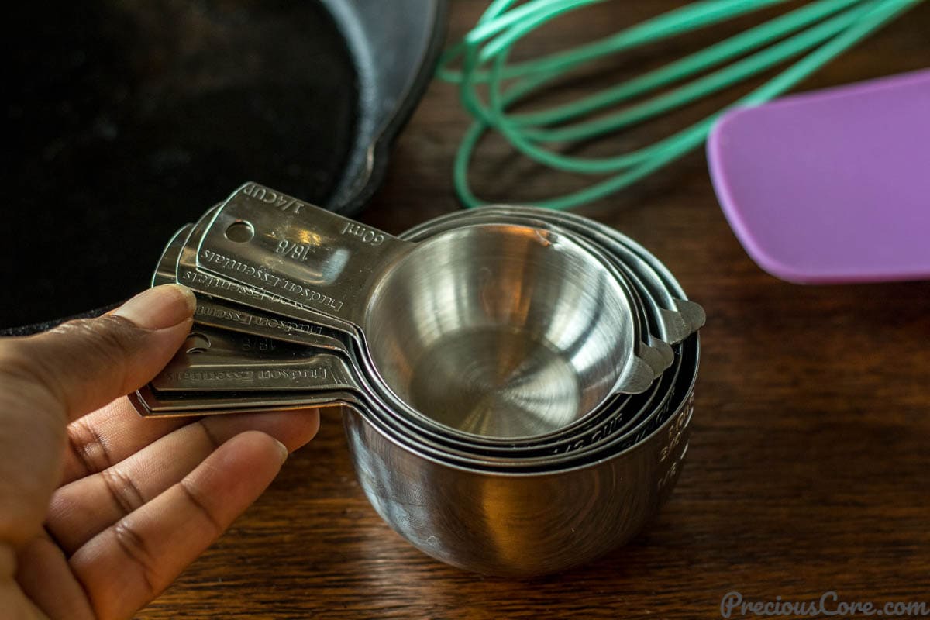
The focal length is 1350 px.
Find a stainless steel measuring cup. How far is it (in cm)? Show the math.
Position in the image: (446, 303)
Endpoints: (208, 232), (647, 366)
Span in the image = √((647 − 208)² + (366 − 232)²) = 459 px
Physical span ≈ 10.7 cm
Depth = focal length × physical span ÷ span in the image = 1350 × 10.7 ÷ 459 = 31.5 cm
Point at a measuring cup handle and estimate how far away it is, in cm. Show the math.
Position in the image: (296, 251)
Endpoints: (208, 227), (377, 273)
Span in the image = √((377 − 208)² + (273 − 227)²) = 175 px
Physical span ≈ 3.9 cm
Depth = focal length × physical span ÷ span in the image = 1350 × 3.9 ÷ 175 = 30.1 cm
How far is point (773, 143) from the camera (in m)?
0.392
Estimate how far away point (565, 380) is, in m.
0.319
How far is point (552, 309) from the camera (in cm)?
32.5
